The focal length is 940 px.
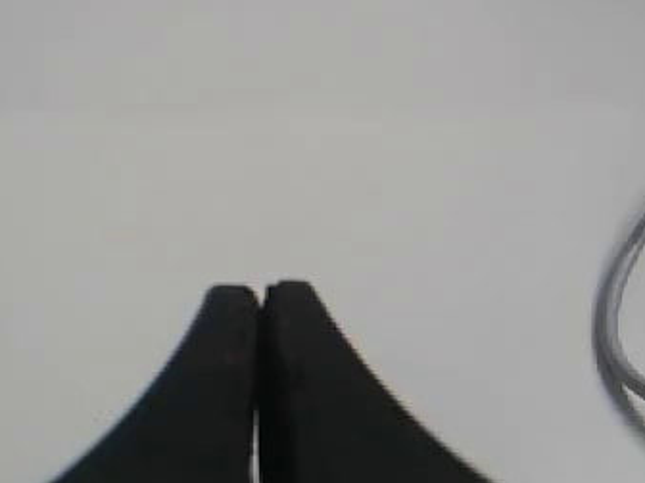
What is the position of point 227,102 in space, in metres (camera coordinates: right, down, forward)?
(-0.050, -0.073, 0.490)

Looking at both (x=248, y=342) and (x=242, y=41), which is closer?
(x=248, y=342)

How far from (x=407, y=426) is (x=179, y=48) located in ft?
1.529

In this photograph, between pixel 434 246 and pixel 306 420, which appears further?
pixel 434 246

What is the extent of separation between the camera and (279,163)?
1.484 ft

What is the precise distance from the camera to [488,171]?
0.467 meters

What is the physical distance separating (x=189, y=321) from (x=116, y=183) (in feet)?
0.309

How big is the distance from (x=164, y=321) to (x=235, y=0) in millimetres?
278

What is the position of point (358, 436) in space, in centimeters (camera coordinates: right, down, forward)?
(0.3, 1.6, 8.3)

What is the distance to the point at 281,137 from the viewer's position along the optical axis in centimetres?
47.1

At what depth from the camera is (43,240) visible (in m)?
0.393

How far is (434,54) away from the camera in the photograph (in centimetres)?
55.2

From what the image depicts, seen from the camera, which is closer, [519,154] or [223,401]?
[223,401]

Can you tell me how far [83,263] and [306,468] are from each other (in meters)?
0.322

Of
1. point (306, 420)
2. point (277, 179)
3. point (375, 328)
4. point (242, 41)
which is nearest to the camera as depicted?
point (306, 420)

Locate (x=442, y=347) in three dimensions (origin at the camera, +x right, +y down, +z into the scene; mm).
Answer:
(46, 40, 374)

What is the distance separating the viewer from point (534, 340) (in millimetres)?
383

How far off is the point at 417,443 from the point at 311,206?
35.0 cm

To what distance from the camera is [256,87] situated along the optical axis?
50.4 centimetres

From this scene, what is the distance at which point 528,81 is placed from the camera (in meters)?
0.537

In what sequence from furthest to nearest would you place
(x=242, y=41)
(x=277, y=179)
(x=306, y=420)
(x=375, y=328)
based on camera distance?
(x=242, y=41) > (x=277, y=179) > (x=375, y=328) > (x=306, y=420)

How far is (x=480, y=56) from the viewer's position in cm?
55.5

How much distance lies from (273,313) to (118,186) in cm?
32.9
